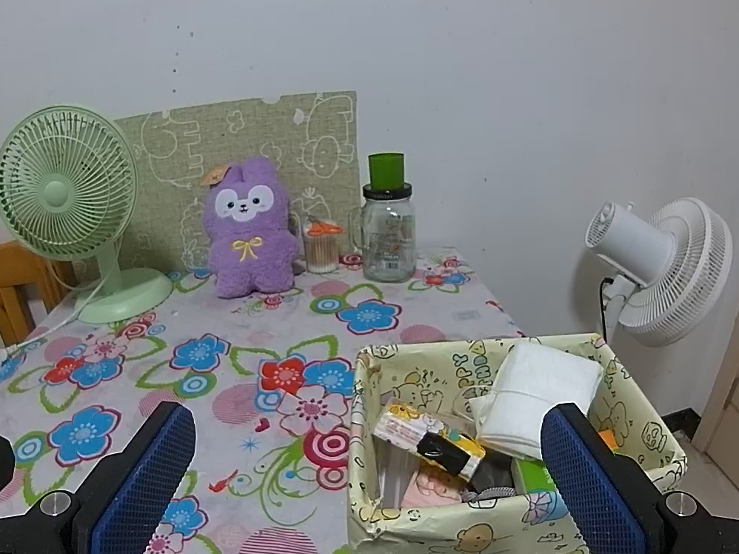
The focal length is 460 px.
Question: Using only one horizontal arrow key, which one, left or right, walks a crosshair from the purple plush toy at pixel (252, 247) onto the white fan at pixel (672, 260)?
Options: right | left
Answer: right

Question: From the camera's perspective, is 'to the left of the white fan at pixel (672, 260)' a wrong description of where the purple plush toy at pixel (252, 247) is?
Options: no | yes
Answer: no

